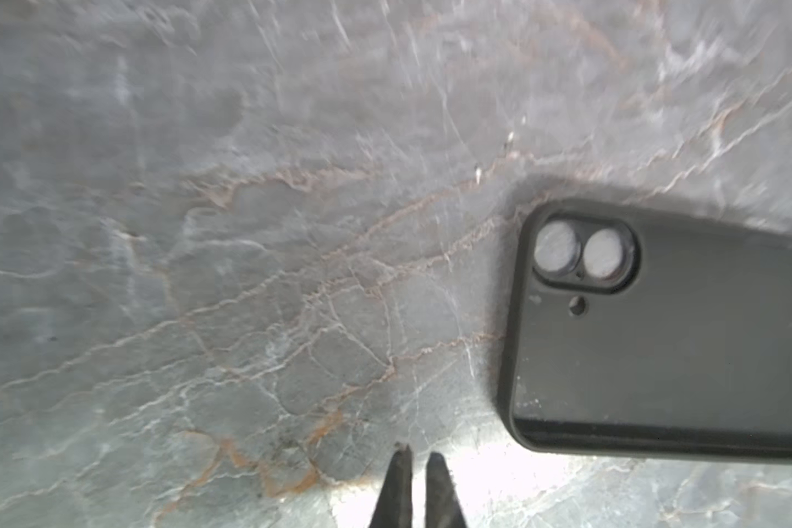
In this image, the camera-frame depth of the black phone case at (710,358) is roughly 0.133 m.
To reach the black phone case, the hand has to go right.
